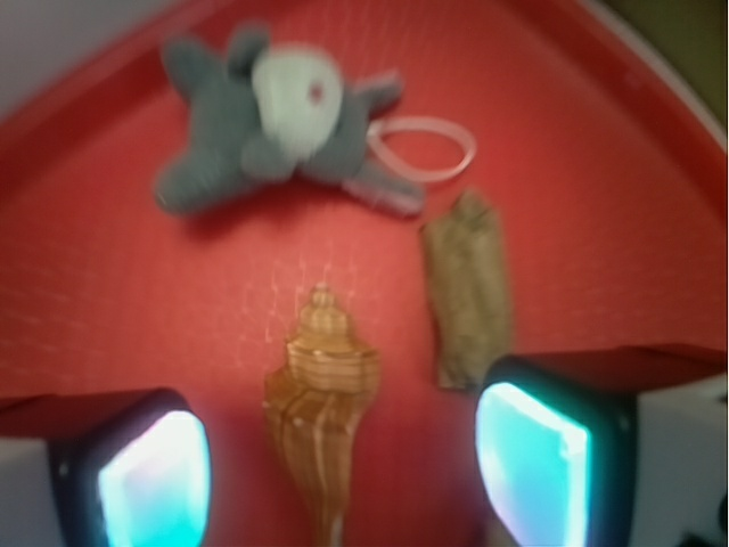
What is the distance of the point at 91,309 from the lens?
0.377ft

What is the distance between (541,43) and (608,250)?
0.302 ft

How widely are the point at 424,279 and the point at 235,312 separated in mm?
62

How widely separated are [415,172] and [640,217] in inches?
3.54

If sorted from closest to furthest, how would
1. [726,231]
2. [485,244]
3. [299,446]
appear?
[299,446] → [485,244] → [726,231]

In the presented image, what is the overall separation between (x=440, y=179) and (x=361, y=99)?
38mm

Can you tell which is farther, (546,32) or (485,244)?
(546,32)

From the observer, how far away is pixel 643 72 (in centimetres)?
13.7

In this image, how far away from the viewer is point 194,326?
0.116 meters

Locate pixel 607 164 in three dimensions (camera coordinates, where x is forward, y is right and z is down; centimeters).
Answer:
(14.0, 10.2, -4.5)

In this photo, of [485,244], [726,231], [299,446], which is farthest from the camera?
[726,231]

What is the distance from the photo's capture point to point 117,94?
0.414ft

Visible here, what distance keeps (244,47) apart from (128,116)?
59mm

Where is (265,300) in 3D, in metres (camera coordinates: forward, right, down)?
(0.119, -0.025, 0.007)

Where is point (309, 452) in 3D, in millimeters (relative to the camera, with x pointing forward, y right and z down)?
(84, -8, 39)

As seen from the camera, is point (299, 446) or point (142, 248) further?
point (142, 248)

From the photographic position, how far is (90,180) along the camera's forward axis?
0.407 ft

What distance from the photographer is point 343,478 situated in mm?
85

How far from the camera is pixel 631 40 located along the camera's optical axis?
0.166 m

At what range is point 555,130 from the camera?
14.1 centimetres

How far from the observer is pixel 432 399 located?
11.6 cm

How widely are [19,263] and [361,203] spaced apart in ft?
0.381

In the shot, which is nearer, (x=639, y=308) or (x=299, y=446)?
(x=299, y=446)
